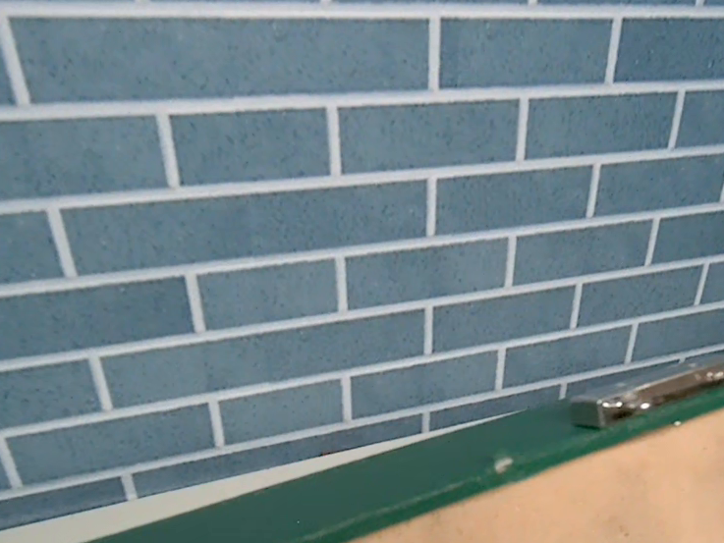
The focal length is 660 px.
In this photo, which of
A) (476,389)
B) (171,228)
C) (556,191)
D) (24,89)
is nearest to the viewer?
(24,89)

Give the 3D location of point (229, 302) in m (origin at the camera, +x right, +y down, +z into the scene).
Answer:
(-0.079, 0.022, 0.422)

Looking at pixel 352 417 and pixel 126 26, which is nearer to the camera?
pixel 126 26

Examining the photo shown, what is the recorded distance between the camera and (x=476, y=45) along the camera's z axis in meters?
0.42

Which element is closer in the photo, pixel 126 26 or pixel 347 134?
pixel 126 26

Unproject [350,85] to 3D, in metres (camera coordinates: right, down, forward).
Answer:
(-0.004, -0.092, 0.405)

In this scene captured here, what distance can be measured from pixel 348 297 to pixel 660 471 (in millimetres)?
336

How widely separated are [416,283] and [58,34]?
23.0cm

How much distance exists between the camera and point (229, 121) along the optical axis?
390 mm

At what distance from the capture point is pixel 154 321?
0.41 metres

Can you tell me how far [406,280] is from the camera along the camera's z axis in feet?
1.50

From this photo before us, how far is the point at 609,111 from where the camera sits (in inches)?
18.03

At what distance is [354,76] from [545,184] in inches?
5.82

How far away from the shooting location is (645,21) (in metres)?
0.45

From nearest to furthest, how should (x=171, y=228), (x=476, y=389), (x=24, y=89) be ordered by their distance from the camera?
(x=24, y=89) → (x=171, y=228) → (x=476, y=389)

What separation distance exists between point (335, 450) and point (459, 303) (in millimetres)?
135

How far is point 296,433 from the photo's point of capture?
0.47 m

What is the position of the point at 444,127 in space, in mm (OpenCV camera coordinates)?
(53, -78, 429)

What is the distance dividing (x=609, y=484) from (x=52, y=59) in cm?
33.0

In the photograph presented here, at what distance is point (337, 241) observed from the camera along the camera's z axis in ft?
1.41

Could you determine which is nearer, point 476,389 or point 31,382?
point 31,382

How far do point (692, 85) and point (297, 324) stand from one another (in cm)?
31.4

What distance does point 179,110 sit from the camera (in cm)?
38.0
